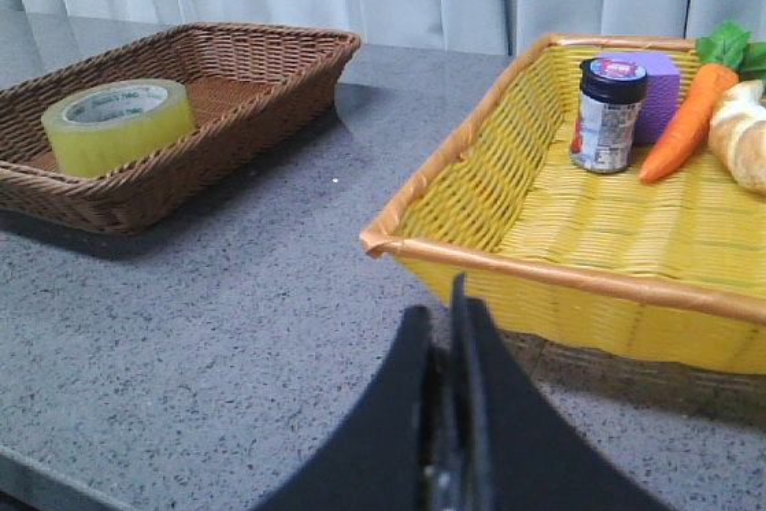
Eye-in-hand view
The yellow basket at (699, 271) gets reached by a sideways scan starting at the image centre if the scan goes which way, right or left? -> right
If the toy carrot were turned to face away from the dark-lidded jar, which way would it face in the image, right or left? -> right
Which side of the tape, right or left as the camera sees it, would you poke so that it slides closer to the toy carrot? -> left
To put the yellow basket at (699, 271) dead centre, is aiming the camera a bit more to the right the correct fix? -> yes
If the arm must stay on the far side of the dark-lidded jar from the tape, which side of the dark-lidded jar should it be on, left or right? -> right
